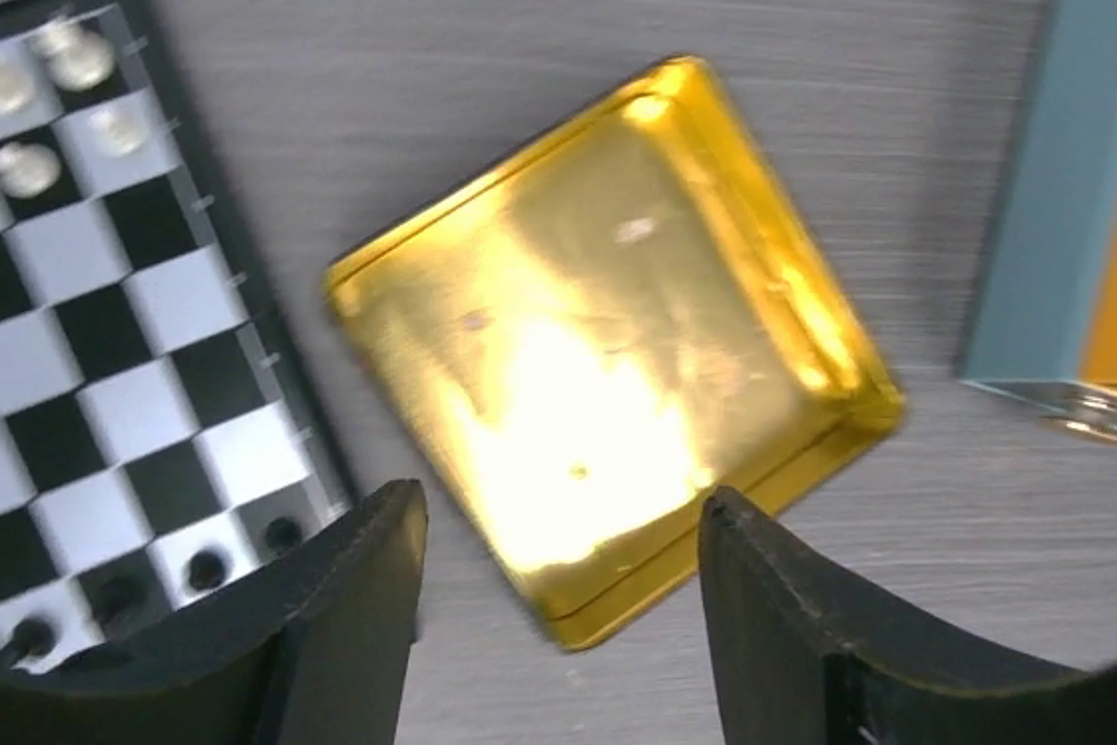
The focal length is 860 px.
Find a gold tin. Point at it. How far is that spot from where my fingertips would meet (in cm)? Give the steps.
Where the fingertips would meet: pixel (555, 503), depth: about 14.9 cm
Gold tin: pixel (618, 339), depth: about 36.9 cm
Ahead = object depth - fingertip depth = 36.9 - 14.9 = 22.0 cm
Right of the fingertips: about 2.2 cm
Down from the fingertips: about -4.3 cm
Straight-line distance = sqrt(ahead^2 + right^2 + down^2) = sqrt(22.0^2 + 2.2^2 + (-4.3)^2) = 22.5 cm
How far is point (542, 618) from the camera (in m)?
0.361
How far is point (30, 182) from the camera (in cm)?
31.4
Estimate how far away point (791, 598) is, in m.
0.092
